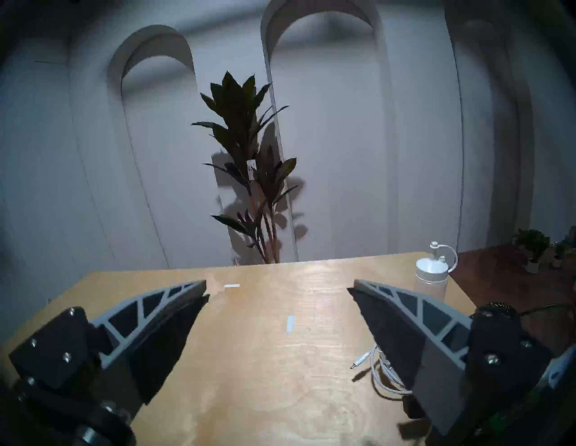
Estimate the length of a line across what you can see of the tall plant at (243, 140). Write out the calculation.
True size: about 114.4 cm
Opposite edges: (234, 79), (261, 256)
Apparent size = sqrt((261 - 234)^2 + (256 - 79)^2) = 179 px
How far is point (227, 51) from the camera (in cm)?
131.3
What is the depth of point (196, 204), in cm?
186.4
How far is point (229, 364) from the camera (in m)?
0.346
